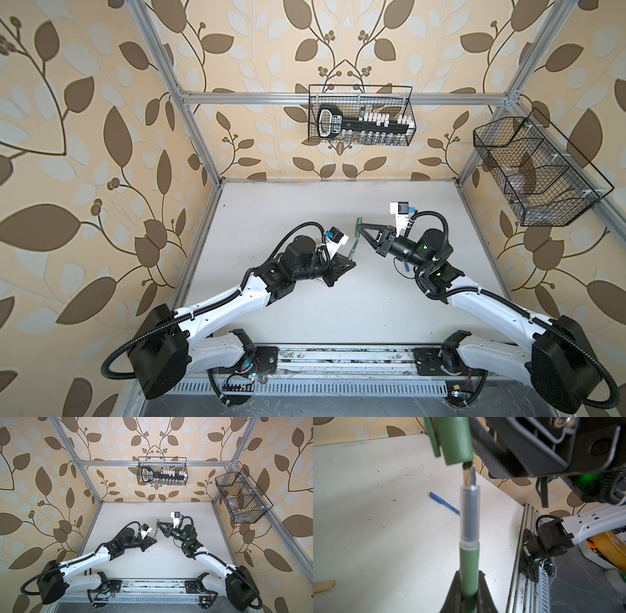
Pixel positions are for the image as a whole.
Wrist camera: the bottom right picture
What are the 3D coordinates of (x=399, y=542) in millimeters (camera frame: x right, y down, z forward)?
(-174, 65, 270)

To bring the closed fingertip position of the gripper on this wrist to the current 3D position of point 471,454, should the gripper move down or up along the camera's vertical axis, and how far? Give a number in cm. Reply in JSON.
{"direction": "up", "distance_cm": 7.6}

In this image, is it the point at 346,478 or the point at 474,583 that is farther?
the point at 346,478

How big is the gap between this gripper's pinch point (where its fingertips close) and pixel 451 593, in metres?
0.029

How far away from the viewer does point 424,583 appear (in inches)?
9.59

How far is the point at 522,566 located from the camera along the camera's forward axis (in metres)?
0.362

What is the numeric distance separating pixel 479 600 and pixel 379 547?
0.926ft

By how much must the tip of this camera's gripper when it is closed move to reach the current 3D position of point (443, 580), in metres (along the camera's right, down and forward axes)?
(-0.061, 0.096, 0.168)

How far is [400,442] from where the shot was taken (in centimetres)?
50.6

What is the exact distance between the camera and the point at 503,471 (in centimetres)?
8.8

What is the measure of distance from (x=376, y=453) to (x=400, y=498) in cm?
22.6

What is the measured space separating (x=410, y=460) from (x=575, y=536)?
0.619 m

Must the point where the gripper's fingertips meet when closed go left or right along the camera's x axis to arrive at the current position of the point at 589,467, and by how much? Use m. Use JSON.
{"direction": "right", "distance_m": 0.065}

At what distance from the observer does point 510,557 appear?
14.80 inches

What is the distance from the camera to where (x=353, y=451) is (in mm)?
373

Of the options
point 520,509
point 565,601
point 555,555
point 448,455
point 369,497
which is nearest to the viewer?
point 448,455

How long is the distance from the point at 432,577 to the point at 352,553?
17.1cm

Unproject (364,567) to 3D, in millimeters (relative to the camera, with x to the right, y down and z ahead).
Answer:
(-213, 100, 221)

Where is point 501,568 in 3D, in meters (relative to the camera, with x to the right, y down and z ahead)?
(0.101, 0.156, 0.340)

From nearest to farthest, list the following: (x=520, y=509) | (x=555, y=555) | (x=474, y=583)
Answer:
(x=474, y=583)
(x=555, y=555)
(x=520, y=509)

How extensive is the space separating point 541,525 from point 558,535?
1.98 inches

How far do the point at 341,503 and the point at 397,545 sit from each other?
173 millimetres

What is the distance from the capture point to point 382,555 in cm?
24.3

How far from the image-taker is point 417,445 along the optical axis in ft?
1.787

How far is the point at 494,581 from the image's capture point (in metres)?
0.308

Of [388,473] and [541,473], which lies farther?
[388,473]

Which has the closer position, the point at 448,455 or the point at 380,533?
the point at 448,455
